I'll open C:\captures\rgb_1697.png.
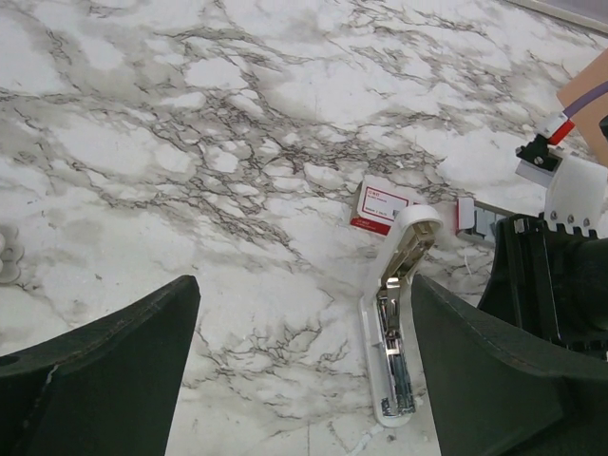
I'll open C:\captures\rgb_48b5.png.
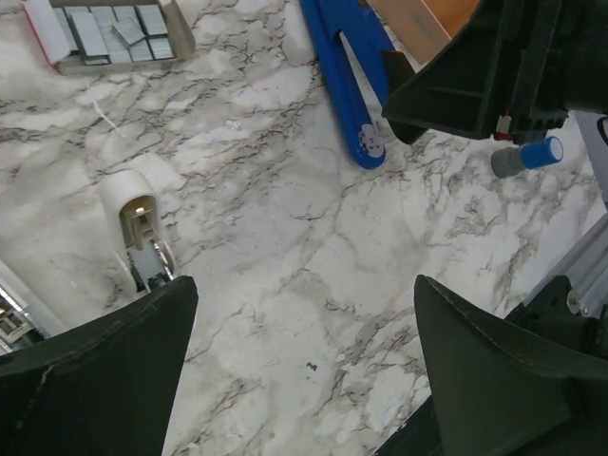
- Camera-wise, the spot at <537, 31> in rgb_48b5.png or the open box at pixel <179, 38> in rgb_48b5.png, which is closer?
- The spot at <537, 31> in rgb_48b5.png
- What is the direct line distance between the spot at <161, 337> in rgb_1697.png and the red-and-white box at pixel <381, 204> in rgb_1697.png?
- 28.5 cm
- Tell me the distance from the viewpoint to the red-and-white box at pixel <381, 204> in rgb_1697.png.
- 37.2 cm
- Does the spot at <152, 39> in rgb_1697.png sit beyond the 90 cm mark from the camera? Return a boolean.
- False
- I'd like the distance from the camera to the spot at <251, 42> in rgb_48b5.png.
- 30.8 cm
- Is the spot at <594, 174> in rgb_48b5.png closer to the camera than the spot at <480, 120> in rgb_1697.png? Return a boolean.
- False
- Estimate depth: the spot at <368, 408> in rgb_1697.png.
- 31.9 cm
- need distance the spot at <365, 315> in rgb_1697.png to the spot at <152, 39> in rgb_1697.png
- 32.9 cm
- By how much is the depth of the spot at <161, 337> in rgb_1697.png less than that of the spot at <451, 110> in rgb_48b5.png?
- 13.0 cm
